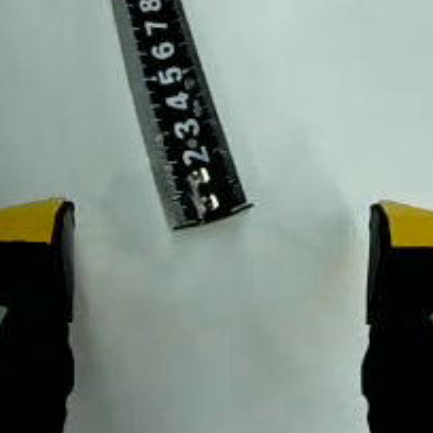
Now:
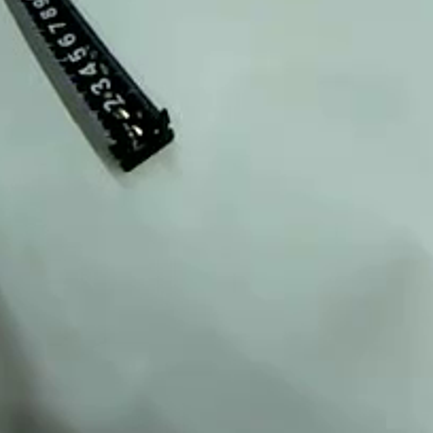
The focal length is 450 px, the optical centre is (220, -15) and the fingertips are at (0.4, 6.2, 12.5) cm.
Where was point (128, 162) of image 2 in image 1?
[189, 220]
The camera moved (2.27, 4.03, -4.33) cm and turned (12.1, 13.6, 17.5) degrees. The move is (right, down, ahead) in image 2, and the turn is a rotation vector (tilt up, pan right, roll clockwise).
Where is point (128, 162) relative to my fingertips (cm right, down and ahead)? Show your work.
Same point in image 1: (189, 220)
Lens distortion: large, but it has little effect on this depth
Corrected for the turn = (189, 220) rotated by (-12.1, -13.6, -17.5) degrees = (170, 382)
Parallax in y = 382 - 162 = 220 px
Pixels from centre = 382 - (-15) = 397 px
Depth = (focal length * move down - pixels from centre * move ahead) / parallax = (450 * 4.03 - 397 * (-4.33)) / 220 = (1813.5 - (-1719.01)) / 220 = 3532.51 / 220 = 16.1 cm
Right of the camera: about -3.5 cm
Down from the camera: about 6.8 cm
Offset = (right, down, depth) - fingertips = (-3.5, 6.8, 16.1) - (0.4, 6.2, 12.5) = (-3.9, 0.6, 3.6) cm
Would the fingertips close on that exact spot? no
